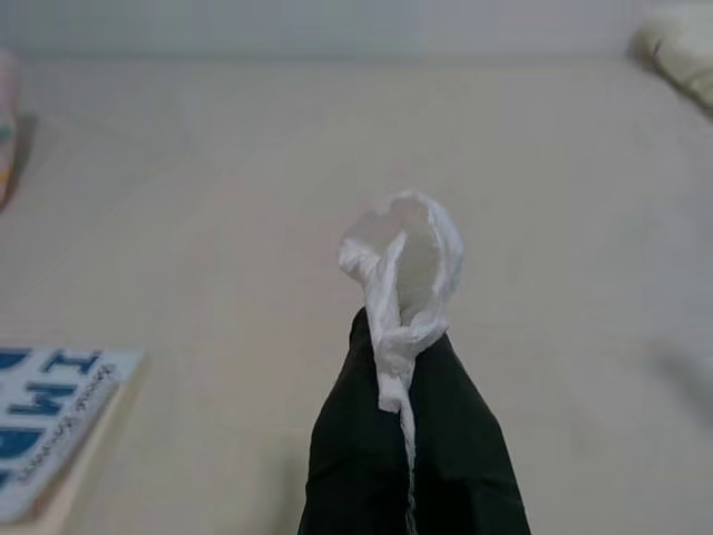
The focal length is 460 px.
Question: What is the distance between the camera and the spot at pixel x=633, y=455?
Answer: 30.8 centimeters.

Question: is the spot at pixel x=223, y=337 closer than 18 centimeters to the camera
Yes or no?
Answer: No.

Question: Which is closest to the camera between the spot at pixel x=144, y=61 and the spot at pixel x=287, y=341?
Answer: The spot at pixel x=287, y=341.

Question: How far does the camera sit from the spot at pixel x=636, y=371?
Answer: 35.4 centimeters.

